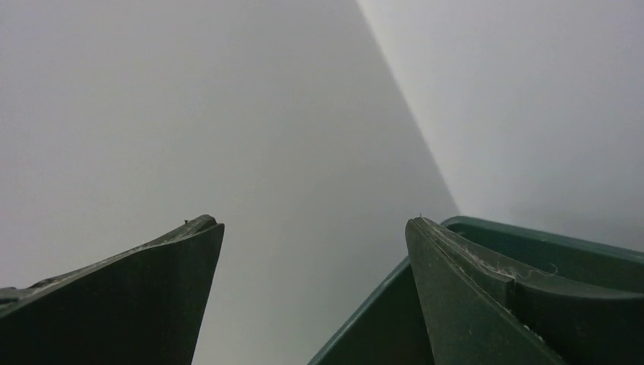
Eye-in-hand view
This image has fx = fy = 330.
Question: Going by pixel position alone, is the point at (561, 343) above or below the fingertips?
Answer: below

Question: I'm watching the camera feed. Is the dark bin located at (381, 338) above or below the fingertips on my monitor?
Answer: below

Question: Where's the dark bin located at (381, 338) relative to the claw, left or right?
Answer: right

